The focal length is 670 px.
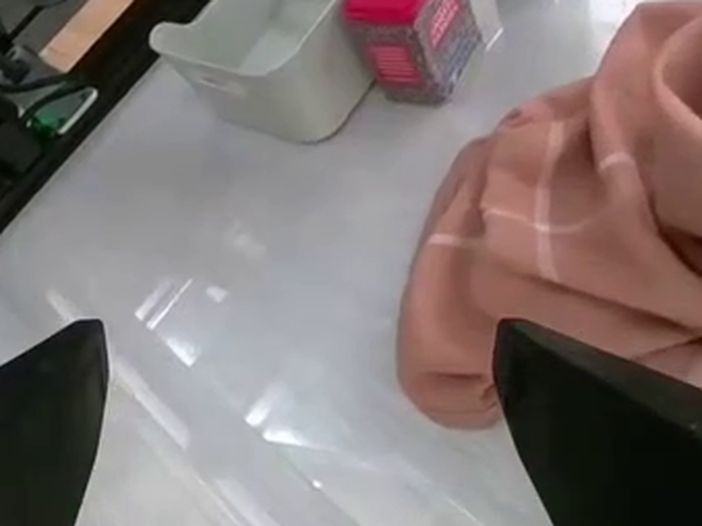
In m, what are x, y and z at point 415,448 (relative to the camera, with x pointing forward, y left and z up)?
(0.340, -0.029, -0.090)

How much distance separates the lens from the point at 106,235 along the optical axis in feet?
1.630

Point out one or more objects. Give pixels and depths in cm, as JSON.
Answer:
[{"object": "small red box", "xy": [411, 11], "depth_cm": 37.5}, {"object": "white tray", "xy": [282, 25], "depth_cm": 54.2}]

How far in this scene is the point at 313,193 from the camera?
44.3 centimetres

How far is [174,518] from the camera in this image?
36.3 cm

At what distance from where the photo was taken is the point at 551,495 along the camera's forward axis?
0.098 metres

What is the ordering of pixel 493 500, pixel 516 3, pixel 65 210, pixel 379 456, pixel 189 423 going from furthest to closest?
pixel 65 210 > pixel 516 3 > pixel 189 423 > pixel 379 456 > pixel 493 500

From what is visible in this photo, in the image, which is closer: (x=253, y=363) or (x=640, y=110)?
(x=640, y=110)

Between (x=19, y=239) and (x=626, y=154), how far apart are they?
458 millimetres

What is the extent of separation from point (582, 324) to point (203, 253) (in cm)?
25.3

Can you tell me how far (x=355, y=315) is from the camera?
38.8 cm

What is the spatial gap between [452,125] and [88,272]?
0.923ft

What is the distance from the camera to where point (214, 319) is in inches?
16.58

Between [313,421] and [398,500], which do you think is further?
[313,421]

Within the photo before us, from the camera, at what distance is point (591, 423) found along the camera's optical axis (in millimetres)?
88

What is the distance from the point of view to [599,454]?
0.087 meters

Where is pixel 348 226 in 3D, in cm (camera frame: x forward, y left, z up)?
(42.0, 0.3, 2.3)

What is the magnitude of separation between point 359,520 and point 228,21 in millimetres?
378
